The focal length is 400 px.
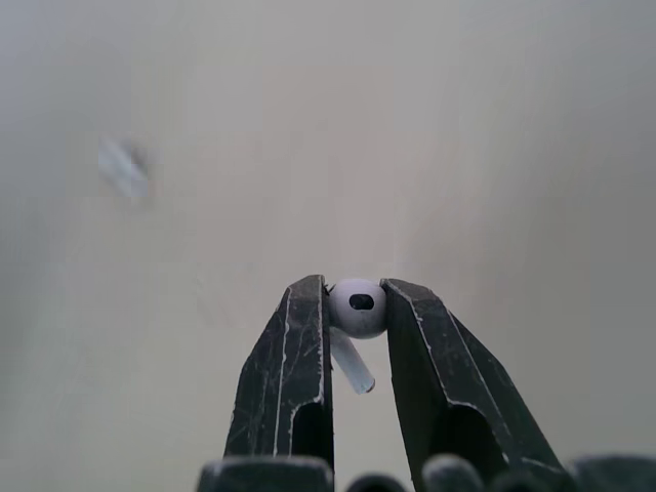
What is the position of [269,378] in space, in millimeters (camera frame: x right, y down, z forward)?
(-10, 20, 62)

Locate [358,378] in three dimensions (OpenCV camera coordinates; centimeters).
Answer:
(0.6, 3.4, 10.5)

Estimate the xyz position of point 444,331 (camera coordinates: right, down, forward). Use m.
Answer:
(0.020, 0.015, 0.071)

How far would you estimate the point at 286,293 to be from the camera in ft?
0.273

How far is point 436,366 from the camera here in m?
0.065

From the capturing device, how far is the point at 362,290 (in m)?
0.094

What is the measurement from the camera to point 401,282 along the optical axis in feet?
0.315

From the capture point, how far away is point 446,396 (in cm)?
6.1

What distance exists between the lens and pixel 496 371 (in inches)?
2.56

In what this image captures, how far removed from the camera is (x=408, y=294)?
85 mm

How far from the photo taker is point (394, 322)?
8.9cm

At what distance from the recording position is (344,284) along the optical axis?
95 mm
